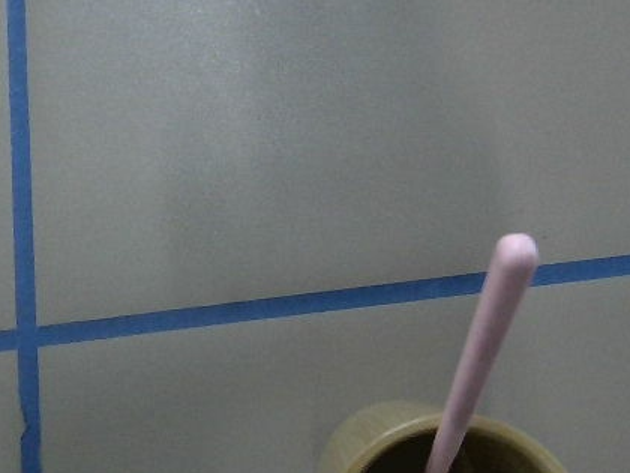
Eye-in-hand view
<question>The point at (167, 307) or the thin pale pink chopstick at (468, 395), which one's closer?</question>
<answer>Between the thin pale pink chopstick at (468, 395) and the point at (167, 307), the one more in the foreground is the thin pale pink chopstick at (468, 395).</answer>
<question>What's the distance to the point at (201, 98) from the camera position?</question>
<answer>From where the picture was taken, the point at (201, 98) is about 36.2 cm away.</answer>
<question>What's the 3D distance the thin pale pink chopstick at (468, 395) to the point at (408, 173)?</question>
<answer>The 3D distance between the thin pale pink chopstick at (468, 395) and the point at (408, 173) comes to 17.3 cm.</answer>
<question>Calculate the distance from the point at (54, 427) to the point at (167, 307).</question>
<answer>The estimated distance from the point at (167, 307) to the point at (54, 427) is 7.8 cm.</answer>
